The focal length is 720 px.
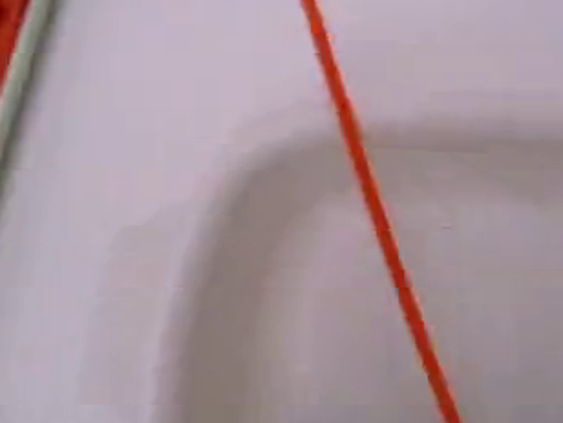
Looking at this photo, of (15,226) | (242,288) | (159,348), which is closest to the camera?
(159,348)

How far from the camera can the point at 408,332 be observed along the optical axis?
22.2cm

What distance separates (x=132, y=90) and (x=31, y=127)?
46 mm

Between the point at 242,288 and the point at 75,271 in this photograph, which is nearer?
the point at 242,288

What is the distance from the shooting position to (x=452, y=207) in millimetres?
227

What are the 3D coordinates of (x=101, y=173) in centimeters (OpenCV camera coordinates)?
(-6.8, -1.4, 27.3)

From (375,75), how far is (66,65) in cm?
12.7

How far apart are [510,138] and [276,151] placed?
74 millimetres

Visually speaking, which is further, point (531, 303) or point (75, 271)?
point (75, 271)

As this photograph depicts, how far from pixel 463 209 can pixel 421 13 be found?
0.072 m

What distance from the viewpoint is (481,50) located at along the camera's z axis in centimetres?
23.9

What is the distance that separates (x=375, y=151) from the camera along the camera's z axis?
0.786ft

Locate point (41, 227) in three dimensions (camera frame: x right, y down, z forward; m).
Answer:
(-0.092, 0.006, 0.276)

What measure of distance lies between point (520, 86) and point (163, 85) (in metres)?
0.129

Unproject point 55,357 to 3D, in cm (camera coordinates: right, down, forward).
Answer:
(-8.3, 5.4, 26.0)

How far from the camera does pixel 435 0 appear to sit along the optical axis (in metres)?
0.248

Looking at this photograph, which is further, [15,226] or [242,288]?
[15,226]

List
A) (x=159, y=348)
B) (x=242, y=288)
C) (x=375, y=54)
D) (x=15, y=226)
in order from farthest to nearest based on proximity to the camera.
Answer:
(x=15, y=226) → (x=375, y=54) → (x=242, y=288) → (x=159, y=348)

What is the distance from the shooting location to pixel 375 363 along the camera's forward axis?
0.223 meters

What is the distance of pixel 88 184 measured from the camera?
0.274 meters

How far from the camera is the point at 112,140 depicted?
0.903ft

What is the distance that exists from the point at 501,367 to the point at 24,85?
8.37 inches

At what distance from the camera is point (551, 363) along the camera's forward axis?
0.680ft
